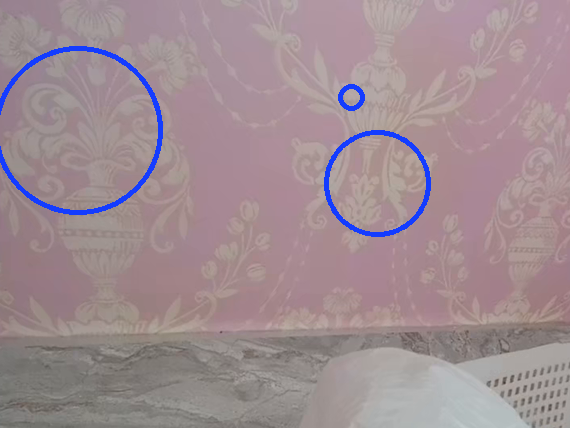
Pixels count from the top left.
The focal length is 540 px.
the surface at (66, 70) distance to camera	22.3 inches
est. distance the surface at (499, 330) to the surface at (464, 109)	11.9 inches
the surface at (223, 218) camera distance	25.2 inches
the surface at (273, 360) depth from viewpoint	24.5 inches
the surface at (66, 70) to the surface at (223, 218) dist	7.6 inches
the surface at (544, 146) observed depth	26.7 inches
